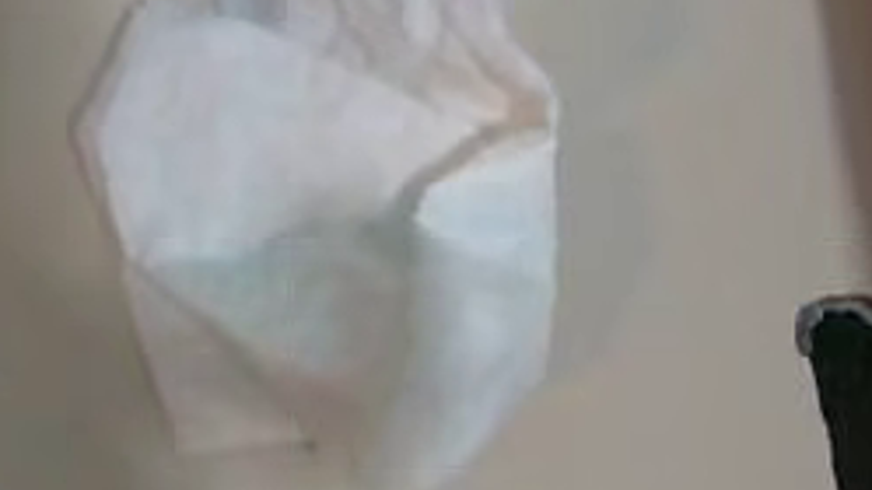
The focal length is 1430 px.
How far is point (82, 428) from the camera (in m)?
0.263
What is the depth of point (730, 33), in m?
0.263
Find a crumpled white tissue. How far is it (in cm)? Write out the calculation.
Pixel: (341, 222)
Edges: (82, 117), (558, 117)
Size in the image = 558 - 82 = 476 px
True size: about 9.1 cm
Distance = focal length * true size / size in the image = 1430 * 9.1 / 476 = 27.3 cm
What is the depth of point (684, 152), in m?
0.257
